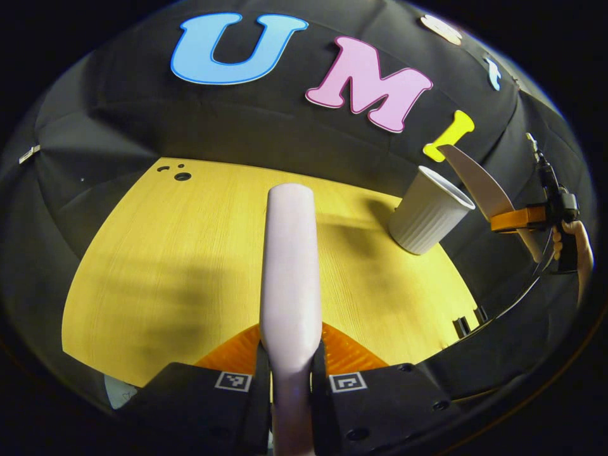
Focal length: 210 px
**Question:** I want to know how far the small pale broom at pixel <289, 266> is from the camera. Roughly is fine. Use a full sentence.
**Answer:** The camera sees the small pale broom at pixel <289, 266> at a depth of 4 inches.

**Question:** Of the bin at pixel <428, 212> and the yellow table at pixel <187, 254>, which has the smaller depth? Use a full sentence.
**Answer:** Of the two, the bin at pixel <428, 212> and the yellow table at pixel <187, 254>, the one nearest the camera is the yellow table.

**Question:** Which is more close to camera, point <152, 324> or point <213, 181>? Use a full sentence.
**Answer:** Of point <152, 324> and point <213, 181>, the one in front from the camera's view is point <152, 324>.

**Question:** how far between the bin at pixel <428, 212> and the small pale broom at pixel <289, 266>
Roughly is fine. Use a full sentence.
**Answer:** The bin at pixel <428, 212> and the small pale broom at pixel <289, 266> are 21 inches apart.

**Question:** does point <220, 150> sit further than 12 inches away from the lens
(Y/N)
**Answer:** Y.

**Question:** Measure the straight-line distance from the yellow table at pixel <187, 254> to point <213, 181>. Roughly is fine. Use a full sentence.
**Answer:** The estimated distance from point <213, 181> to the yellow table at pixel <187, 254> is 12 inches.

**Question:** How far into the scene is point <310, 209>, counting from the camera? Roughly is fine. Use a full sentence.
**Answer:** In camera coordinates, point <310, 209> has a depth of 5 inches.

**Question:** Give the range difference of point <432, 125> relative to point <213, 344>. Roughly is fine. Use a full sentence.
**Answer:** Relative to the camera, point <432, 125> is deeper than point <213, 344> by 11 inches.

